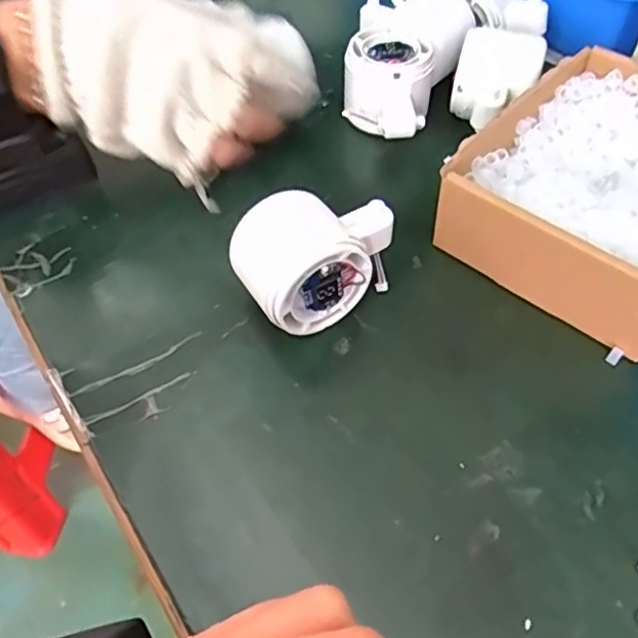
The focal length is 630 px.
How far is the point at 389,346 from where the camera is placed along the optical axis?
32.6 cm

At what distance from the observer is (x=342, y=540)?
26.5cm

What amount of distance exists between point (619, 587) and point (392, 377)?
130 millimetres

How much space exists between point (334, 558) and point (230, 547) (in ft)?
0.144

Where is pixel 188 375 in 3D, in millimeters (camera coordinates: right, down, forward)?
(-65, 28, 313)

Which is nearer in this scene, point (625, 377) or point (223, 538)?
point (223, 538)

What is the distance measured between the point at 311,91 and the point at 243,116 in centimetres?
6.4

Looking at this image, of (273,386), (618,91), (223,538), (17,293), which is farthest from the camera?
(618,91)

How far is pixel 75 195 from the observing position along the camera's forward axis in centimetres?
38.3

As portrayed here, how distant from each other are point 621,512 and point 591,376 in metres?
0.070

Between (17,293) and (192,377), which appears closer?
(192,377)

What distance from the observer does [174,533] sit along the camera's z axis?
267 mm

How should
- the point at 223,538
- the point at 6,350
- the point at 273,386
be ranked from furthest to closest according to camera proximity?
the point at 6,350 > the point at 273,386 > the point at 223,538

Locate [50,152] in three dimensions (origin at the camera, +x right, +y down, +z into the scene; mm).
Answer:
(-158, -98, 368)

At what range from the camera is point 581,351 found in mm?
322

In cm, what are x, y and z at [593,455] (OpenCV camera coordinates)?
(12.6, 6.2, 28.7)

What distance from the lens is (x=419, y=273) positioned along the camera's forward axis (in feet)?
1.175

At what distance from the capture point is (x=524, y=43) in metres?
0.400

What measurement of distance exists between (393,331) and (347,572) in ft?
0.413

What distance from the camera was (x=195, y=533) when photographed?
26.8cm

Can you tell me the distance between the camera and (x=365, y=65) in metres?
0.408

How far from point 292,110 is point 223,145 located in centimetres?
5.3

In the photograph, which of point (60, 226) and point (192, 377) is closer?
point (192, 377)
